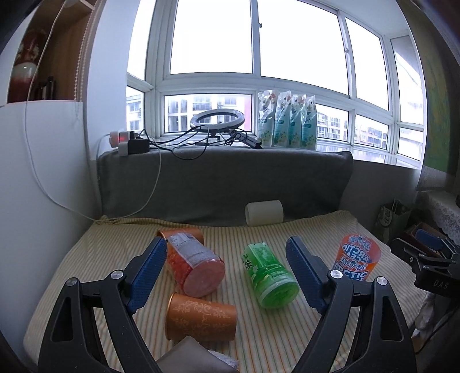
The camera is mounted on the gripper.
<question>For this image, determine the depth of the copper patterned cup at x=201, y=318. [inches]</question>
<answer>I'd estimate 6.6 in.</answer>
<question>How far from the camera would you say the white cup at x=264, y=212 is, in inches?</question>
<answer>18.8 in from the camera.</answer>
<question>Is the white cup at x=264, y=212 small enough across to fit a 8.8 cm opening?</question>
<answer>Yes</answer>
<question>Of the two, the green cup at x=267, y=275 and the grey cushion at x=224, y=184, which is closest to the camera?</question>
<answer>Closer: the green cup</answer>
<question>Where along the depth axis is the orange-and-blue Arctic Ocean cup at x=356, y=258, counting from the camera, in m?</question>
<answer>Its depth is about 0.177 m.</answer>
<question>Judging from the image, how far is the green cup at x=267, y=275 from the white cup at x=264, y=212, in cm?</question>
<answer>It comes to 25.1 cm.</answer>
